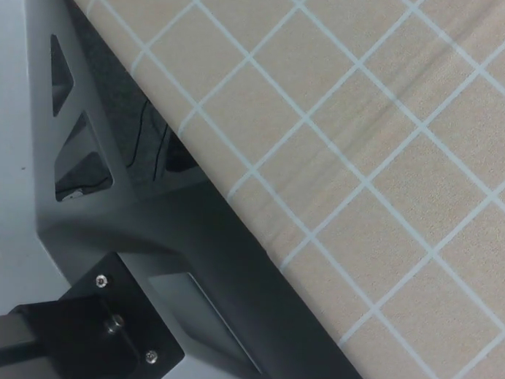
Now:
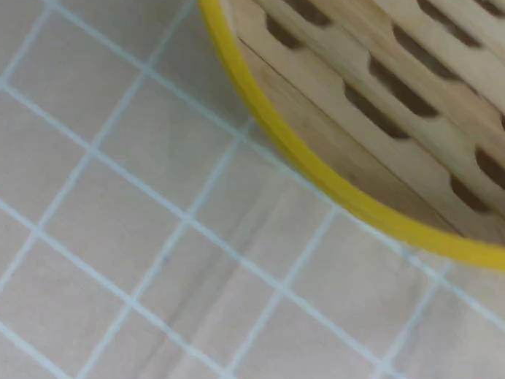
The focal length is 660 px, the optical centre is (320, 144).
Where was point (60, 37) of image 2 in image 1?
out of view
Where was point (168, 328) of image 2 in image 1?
out of view
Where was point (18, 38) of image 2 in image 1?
out of view
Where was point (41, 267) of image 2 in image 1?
out of view
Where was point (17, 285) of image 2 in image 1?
out of view
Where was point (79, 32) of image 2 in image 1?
out of view
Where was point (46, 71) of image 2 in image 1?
out of view
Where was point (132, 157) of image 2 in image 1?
out of view
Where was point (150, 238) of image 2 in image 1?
out of view
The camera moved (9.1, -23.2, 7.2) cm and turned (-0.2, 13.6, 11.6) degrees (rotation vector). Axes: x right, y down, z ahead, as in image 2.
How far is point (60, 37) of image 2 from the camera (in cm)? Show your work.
In image 1: out of view, so can't triangulate
Depth by eye ≈ 27.5 cm
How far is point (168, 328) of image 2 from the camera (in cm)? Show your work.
In image 1: out of view, so can't triangulate
Depth by eye ≈ 26.3 cm
